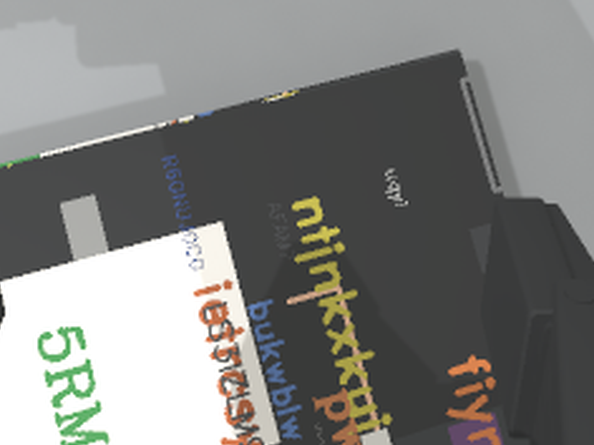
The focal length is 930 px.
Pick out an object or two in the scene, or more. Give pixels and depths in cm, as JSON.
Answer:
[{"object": "book", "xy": [242, 297], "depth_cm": 26.1}]

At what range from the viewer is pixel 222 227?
0.26m

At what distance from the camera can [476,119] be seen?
0.890 ft

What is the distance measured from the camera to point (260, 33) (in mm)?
281

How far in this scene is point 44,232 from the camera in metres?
0.26

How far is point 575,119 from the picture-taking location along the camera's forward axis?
292mm

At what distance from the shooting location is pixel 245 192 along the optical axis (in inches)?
10.31
